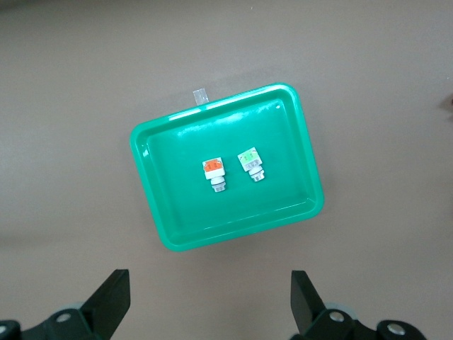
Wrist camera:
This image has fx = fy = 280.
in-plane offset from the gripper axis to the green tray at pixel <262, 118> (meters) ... right by 0.075; up by 0.135
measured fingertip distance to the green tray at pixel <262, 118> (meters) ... 0.414
